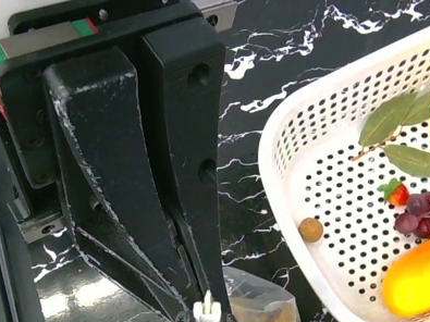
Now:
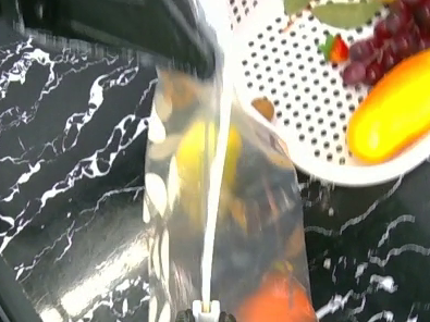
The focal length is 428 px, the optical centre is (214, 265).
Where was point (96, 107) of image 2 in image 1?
hidden
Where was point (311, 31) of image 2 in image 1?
[379, 166]
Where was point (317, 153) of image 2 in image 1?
[351, 284]
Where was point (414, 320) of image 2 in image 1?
out of view
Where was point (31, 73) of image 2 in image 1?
hidden
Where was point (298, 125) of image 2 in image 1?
[341, 252]
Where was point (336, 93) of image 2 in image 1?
[386, 232]
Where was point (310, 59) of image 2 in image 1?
[370, 193]
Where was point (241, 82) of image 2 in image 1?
[300, 194]
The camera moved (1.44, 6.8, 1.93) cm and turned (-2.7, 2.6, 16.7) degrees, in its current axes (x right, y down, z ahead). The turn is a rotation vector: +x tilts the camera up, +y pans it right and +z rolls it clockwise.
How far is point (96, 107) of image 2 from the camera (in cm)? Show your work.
Same point in image 1: hidden, so can't triangulate
Estimated depth ≈ 44.0 cm
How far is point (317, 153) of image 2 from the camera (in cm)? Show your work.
Same point in image 1: (351, 284)
Lens distortion: small
Without the rotation = (351, 284) rotated by (2.7, -2.6, -16.7) degrees = (327, 227)
Parallax in y = 227 − 153 = 74 px
Pixels from centre = 227 − 265 = -38 px
Depth = (focal length × move down − pixels from centre × move ahead) / parallax = (428 × 6.8 − (-38) × 1.93) / 74 = (2910.4 − (-73.34)) / 74 = 2983.74 / 74 = 40.3 cm
